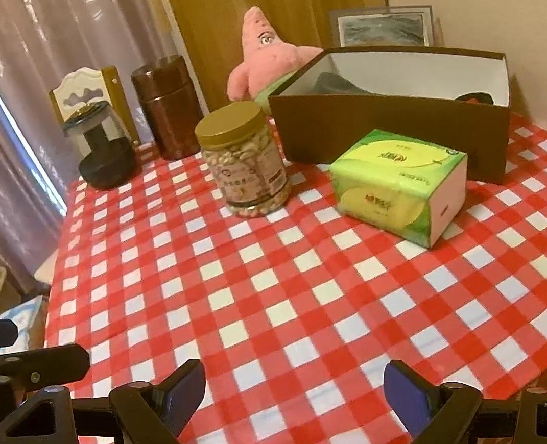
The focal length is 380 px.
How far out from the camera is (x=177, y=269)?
0.491m

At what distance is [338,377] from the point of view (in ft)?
1.046

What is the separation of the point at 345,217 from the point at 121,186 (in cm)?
47.2

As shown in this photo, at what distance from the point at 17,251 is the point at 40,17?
47.41 inches

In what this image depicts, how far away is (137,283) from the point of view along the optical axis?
0.490 meters

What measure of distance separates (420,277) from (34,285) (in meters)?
2.146

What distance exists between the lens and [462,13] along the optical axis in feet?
2.009

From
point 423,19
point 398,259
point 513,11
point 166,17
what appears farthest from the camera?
point 166,17

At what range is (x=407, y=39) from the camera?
28.03 inches

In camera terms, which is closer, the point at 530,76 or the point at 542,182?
the point at 542,182

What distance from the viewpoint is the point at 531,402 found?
7.3 centimetres

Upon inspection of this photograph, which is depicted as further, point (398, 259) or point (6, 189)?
point (6, 189)

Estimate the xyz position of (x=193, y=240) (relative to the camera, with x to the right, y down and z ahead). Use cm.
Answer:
(-11.2, 2.4, 53.2)

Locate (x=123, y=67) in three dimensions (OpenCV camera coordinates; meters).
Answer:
(-0.646, -0.684, 1.476)

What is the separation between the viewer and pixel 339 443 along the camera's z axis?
26.6 cm

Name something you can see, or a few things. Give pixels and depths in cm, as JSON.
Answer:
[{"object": "plush", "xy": [268, 57], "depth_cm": 71.3}]

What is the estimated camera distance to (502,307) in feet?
1.046

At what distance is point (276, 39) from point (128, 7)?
99.0 cm
